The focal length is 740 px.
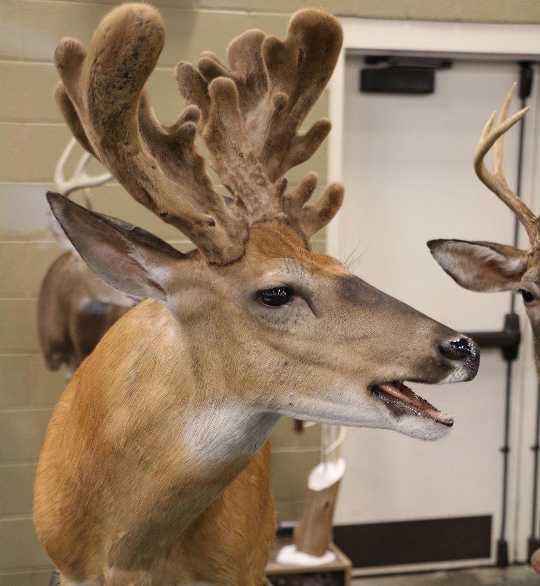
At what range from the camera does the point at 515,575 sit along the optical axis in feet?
11.2

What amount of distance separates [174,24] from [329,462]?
5.66 ft

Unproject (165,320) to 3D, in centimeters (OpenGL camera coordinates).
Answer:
(-17, -4, -118)

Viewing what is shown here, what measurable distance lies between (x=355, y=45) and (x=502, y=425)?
184 centimetres

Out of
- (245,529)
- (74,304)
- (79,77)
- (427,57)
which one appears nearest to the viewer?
(79,77)

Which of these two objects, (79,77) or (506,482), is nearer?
(79,77)

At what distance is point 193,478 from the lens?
1115mm

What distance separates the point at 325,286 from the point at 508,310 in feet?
8.15

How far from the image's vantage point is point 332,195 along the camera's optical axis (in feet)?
4.41

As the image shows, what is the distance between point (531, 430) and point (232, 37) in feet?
7.22

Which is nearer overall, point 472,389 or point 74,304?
point 74,304

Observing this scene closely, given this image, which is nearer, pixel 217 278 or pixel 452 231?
pixel 217 278

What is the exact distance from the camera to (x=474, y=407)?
3.39m

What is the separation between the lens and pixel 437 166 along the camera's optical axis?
3240 millimetres

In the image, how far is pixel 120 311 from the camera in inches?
94.0

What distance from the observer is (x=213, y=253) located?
111cm

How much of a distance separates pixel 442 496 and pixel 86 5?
2.58 metres

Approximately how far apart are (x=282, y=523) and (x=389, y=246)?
1254 millimetres

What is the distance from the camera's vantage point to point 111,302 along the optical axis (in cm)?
239

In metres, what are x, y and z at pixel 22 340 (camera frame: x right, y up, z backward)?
(-0.93, -0.18, -2.76)

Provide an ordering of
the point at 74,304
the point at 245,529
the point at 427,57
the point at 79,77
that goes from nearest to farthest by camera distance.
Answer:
1. the point at 79,77
2. the point at 245,529
3. the point at 74,304
4. the point at 427,57

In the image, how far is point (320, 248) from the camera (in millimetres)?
2875

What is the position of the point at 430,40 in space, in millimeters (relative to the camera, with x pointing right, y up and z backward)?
(641, 1010, -2943)
